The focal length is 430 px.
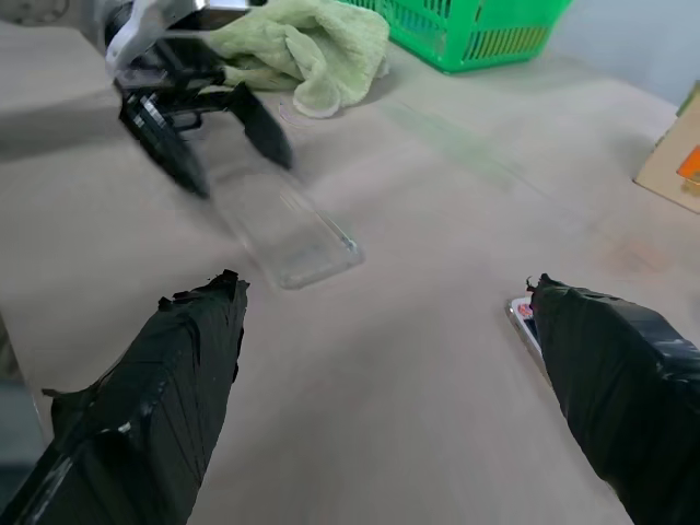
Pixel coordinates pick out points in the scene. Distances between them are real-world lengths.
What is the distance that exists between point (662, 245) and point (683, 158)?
3.35 inches

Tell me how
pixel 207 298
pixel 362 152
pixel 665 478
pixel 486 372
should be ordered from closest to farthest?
1. pixel 665 478
2. pixel 207 298
3. pixel 486 372
4. pixel 362 152

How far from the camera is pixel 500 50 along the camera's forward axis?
0.541 meters

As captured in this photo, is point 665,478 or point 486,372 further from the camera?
point 486,372

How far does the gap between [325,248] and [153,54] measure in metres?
0.166

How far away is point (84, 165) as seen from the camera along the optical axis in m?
0.299

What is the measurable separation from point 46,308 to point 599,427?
249 millimetres

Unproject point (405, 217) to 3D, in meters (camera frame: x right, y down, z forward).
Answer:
(0.045, -0.034, 0.323)

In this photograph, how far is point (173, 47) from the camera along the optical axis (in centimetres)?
28.1

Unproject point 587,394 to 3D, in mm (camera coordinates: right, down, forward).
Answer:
(43, 24, 76)

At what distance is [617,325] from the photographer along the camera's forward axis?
0.234ft

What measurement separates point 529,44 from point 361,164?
37.7cm

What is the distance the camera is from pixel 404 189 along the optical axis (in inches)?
13.67

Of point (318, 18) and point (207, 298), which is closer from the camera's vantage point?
point (207, 298)

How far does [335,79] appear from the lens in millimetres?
413

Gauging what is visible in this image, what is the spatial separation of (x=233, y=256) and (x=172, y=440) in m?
0.215

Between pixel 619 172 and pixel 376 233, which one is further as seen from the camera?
pixel 619 172

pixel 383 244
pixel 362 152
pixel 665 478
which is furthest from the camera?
pixel 362 152

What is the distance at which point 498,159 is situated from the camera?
0.399 m

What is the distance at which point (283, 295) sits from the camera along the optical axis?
0.843ft

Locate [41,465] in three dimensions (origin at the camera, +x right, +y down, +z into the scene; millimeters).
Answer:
(-38, 25, 53)

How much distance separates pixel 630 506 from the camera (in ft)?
0.219

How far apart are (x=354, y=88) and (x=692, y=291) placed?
0.331m
